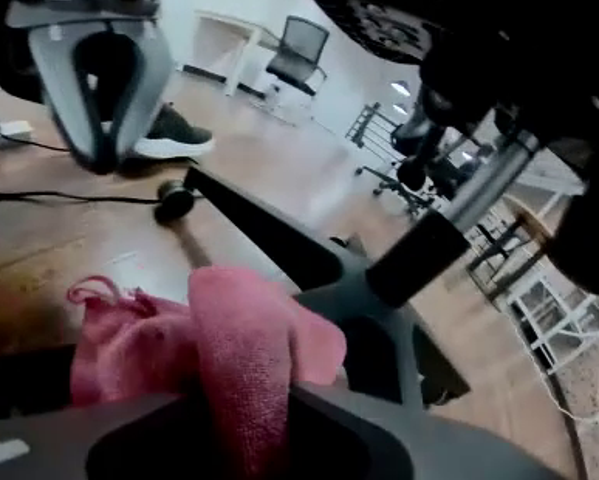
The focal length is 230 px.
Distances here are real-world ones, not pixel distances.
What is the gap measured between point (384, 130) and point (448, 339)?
4.693 metres

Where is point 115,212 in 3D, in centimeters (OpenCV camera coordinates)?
(-29.4, -5.1, 30.8)

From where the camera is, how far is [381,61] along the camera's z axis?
162.84 inches

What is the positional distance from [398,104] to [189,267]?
558.2 cm

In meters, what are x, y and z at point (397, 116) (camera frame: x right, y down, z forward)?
(2.070, -2.549, 4.599)

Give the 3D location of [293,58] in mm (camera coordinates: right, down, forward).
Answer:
(2, -1692, 1928)

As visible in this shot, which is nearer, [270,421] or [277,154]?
[270,421]

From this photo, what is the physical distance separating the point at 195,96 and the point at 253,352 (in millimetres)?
1689

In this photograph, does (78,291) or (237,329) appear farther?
(78,291)

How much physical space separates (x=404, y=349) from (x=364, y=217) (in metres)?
0.951

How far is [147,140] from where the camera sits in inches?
16.38

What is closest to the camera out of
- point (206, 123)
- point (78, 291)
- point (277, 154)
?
point (78, 291)

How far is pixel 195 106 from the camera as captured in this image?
43.95 inches

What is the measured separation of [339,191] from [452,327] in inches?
31.10

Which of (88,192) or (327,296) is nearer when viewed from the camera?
(327,296)

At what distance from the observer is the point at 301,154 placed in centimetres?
139.5

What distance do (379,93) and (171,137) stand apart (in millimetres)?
5236

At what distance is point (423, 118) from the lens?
160.5cm

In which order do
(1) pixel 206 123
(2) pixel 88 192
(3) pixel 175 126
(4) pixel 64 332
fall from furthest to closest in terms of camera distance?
1. (1) pixel 206 123
2. (3) pixel 175 126
3. (2) pixel 88 192
4. (4) pixel 64 332

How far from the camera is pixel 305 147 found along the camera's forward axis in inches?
64.53

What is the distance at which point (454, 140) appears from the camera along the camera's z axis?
1.578 m

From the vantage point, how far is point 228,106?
152.3 centimetres

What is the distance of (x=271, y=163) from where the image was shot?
0.945 m
